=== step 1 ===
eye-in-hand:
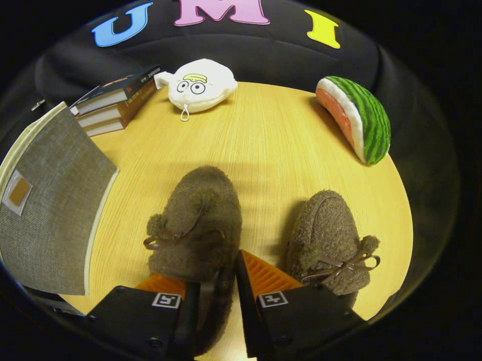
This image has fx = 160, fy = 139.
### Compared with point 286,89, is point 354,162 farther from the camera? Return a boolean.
false

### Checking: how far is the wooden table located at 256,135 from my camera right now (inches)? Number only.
11.5

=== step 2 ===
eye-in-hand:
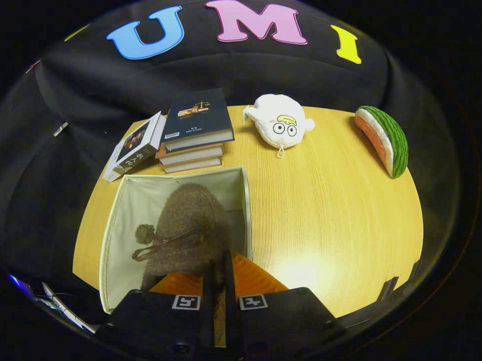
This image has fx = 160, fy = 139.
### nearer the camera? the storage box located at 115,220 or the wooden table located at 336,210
storage box

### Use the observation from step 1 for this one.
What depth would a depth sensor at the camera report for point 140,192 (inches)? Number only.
8.2

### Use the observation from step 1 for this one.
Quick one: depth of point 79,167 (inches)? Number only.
5.3

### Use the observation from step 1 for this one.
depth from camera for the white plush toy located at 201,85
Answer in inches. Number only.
10.6

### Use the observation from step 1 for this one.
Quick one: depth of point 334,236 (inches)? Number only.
5.2

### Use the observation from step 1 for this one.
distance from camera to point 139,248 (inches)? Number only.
6.3

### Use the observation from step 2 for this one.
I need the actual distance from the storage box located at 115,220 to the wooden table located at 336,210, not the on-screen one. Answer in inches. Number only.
16.9

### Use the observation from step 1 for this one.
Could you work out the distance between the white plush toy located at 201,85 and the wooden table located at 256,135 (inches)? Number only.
6.4

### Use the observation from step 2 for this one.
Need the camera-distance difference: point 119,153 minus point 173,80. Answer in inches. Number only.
-3.5

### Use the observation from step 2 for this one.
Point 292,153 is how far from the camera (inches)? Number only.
17.1

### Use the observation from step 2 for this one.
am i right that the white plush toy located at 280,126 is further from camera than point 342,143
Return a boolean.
false

